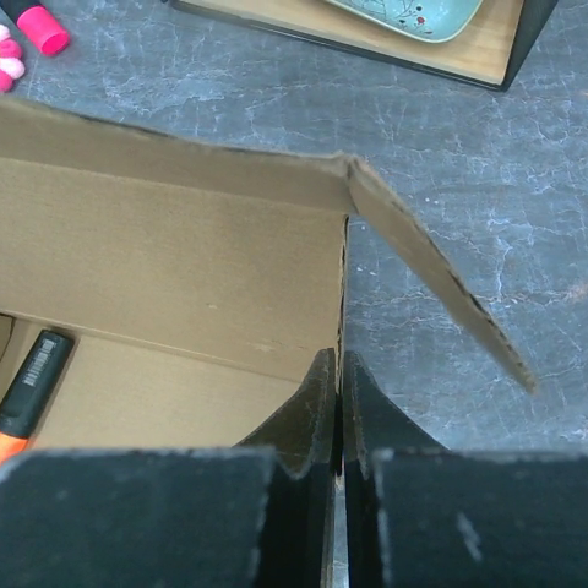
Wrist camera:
Rotate the picture 90 degrees clockwise: which edge, bottom or top, is the box seen at (x=486, y=55) now closer to?
bottom
Which way does the box seen at (x=486, y=55) travel if it's shoved outward, away from the photo's middle, left or right?
right
